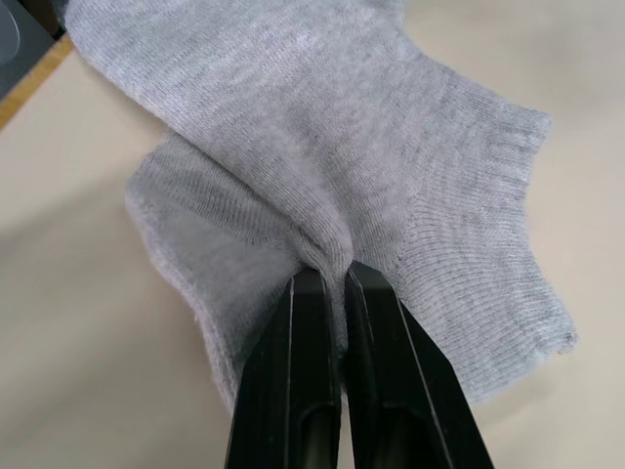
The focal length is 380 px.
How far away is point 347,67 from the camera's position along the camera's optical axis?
11.0 cm

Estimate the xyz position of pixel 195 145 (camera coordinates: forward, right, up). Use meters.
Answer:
(0.094, -0.029, 0.021)

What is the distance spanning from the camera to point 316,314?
2.78 inches

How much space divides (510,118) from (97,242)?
126 millimetres

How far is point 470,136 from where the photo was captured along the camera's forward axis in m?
0.117

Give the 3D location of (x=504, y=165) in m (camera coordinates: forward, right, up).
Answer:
(0.118, 0.059, 0.021)

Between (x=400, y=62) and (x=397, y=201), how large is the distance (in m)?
0.049

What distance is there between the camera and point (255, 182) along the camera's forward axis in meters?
0.092

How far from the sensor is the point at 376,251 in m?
0.098

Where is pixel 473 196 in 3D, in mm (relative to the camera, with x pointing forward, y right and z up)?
(113, 47, 10)

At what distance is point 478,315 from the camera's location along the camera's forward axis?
0.098m

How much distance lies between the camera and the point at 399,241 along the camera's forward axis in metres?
0.100

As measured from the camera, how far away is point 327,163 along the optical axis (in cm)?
10.0

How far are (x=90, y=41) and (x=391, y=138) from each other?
0.083 metres

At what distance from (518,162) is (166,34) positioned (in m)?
0.109

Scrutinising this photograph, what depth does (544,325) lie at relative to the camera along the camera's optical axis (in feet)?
0.325

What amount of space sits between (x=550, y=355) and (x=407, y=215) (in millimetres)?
56

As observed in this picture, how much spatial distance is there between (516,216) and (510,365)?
4.4 cm
